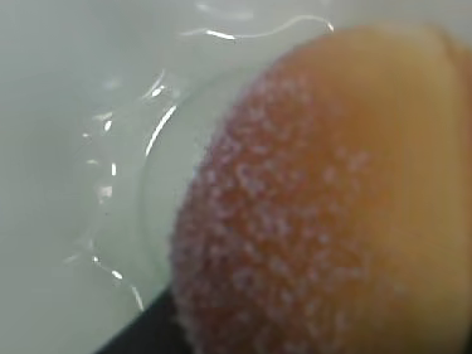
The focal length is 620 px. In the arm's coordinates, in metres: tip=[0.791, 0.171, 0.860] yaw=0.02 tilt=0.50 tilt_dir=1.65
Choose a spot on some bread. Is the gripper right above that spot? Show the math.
Bread: pixel (342, 229)
Where the gripper would land: (326, 268)
Error right in the image ≈ 0.002 m
Error up in the image ≈ 0.011 m
Image right, in the arm's axes = (cos(yaw), sin(yaw)) = (cos(0.02), sin(0.02)) = (1.000, 0.020)
Image up, in the arm's axes = (-sin(yaw), cos(yaw)) = (-0.020, 1.000)
Move = error right × image right + error up × image up = 0.002 × (1.000, 0.020) + 0.011 × (-0.020, 1.000) = (0.002, 0.011) m
Target = tip + move = (0.791, 0.171) + (0.002, 0.011) = (0.793, 0.182) m
Distance to move = √(0.002² + 0.011²) = 0.011 m
Lined up (within 0.02 m)? 0.011 < 0.02, so yes
